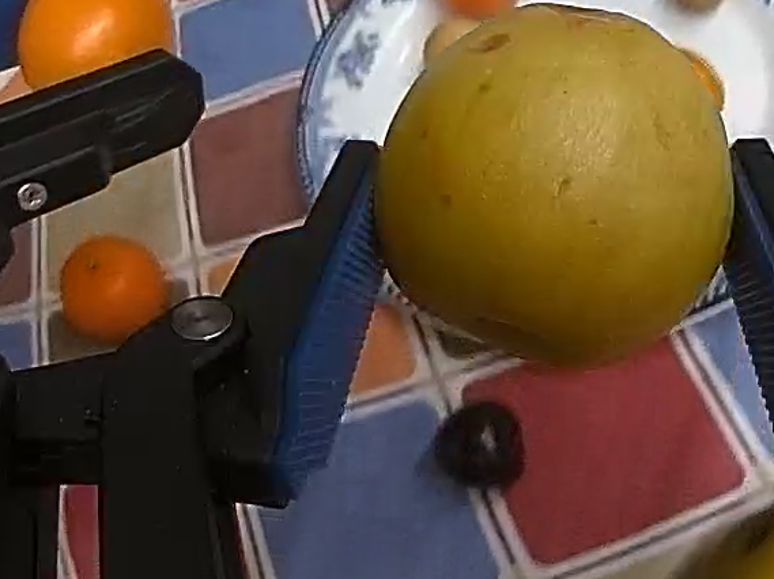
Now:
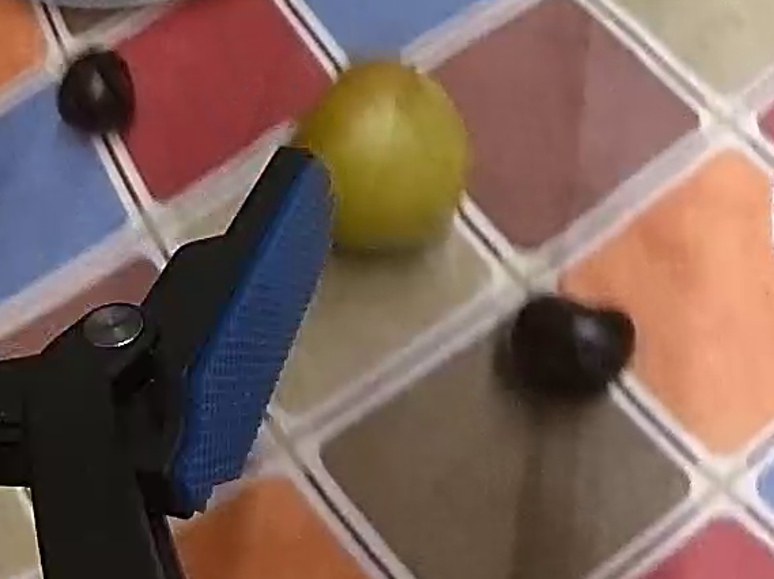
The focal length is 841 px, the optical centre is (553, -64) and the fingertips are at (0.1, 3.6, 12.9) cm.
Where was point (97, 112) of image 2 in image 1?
[481, 471]
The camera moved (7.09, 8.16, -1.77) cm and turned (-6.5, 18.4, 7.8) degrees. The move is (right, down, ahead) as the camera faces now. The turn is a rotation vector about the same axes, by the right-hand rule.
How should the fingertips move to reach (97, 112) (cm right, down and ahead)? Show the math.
In image 1: (481, 471)
Lens distortion: too large to triangulate
Depth ~ 21.9 cm
Right of the camera ~ -13.5 cm
Down from the camera ~ 5.2 cm
Offset = (right, down, depth) - fingertips = (-13.5, 5.2, 21.9) - (0.1, 3.6, 12.9) = (-13.6, 1.6, 9.0) cm
Between the fingers? no
